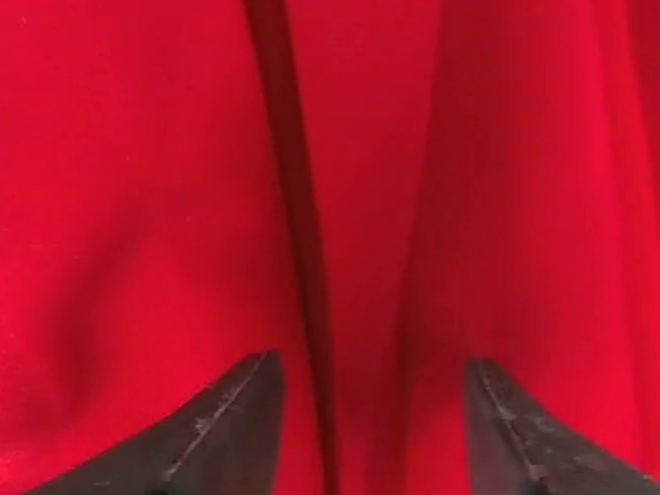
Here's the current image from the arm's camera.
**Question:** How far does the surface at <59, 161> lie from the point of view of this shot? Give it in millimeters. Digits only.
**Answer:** 142

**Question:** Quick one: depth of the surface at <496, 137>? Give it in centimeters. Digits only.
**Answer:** 14.2

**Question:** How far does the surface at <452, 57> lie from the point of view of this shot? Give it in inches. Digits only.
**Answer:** 5.5

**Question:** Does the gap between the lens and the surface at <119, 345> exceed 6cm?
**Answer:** Yes

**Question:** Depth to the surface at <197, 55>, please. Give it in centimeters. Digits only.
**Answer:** 13.9

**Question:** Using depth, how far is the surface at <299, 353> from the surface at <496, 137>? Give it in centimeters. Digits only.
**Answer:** 5.7

